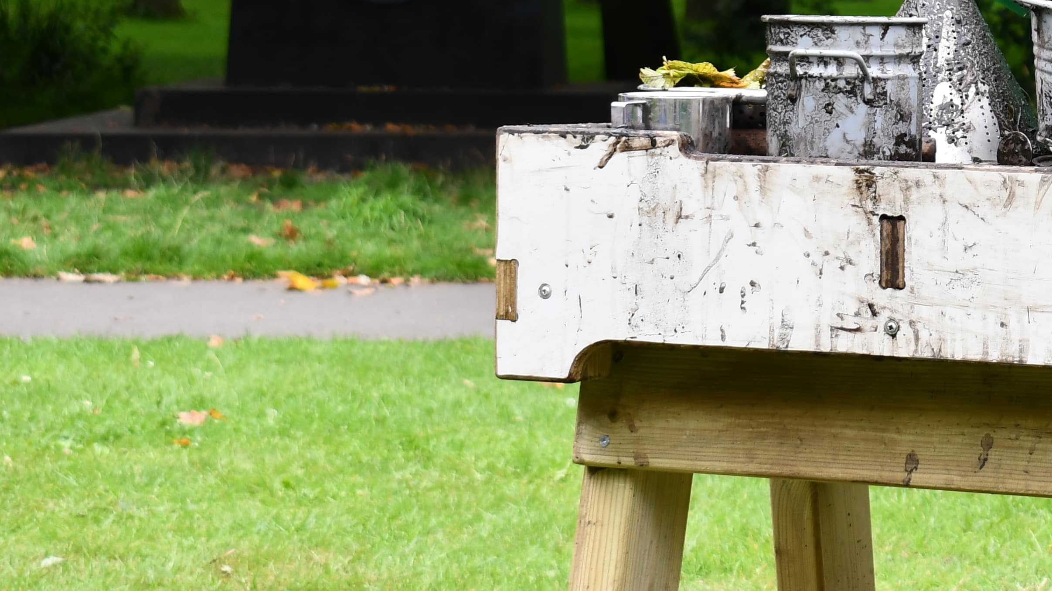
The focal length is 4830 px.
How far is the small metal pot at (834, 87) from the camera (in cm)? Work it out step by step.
Opposite edges: (765, 87), (920, 87)
Real span ≈ 16.1 cm
Span in the image = 920 - 765 = 155 px
Depth = focal length * real span / span in the image = 4830 * 16.1 / 155 = 501.7 cm
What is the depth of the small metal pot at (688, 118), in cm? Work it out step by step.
Opposite edges: (609, 120), (764, 120)
Real span ≈ 17.6 cm
Span in the image = 764 - 609 = 155 px
Depth = focal length * real span / span in the image = 4830 * 17.6 / 155 = 548.4 cm
